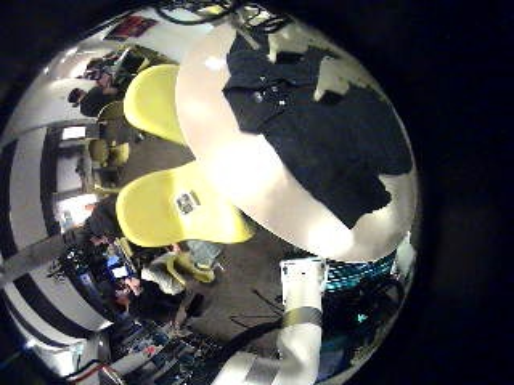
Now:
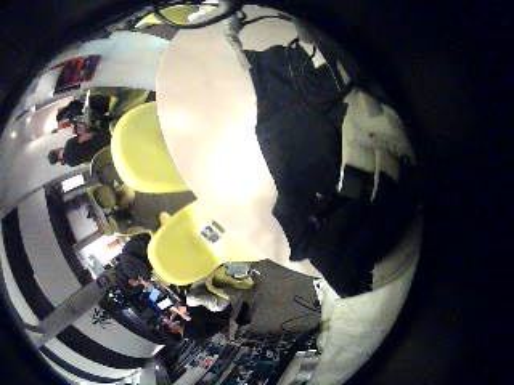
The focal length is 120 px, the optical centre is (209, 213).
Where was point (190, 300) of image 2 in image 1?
[145, 273]
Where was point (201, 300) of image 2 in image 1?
[155, 276]
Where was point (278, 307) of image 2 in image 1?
[233, 310]
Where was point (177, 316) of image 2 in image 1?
[128, 290]
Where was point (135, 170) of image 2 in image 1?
[139, 107]
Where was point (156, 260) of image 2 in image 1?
[122, 210]
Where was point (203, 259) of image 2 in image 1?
[170, 226]
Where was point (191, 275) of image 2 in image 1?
[153, 239]
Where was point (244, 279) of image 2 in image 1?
[206, 272]
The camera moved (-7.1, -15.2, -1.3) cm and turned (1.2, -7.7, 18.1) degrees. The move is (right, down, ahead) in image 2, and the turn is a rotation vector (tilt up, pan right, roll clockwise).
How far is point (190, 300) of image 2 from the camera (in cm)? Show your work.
In image 1: (145, 273)
Lens distortion: too large to triangulate
Depth by eye ≈ 101.8 cm
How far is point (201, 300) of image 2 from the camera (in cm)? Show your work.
In image 1: (155, 276)
Lens distortion: too large to triangulate
Depth by eye ≈ 102.3 cm
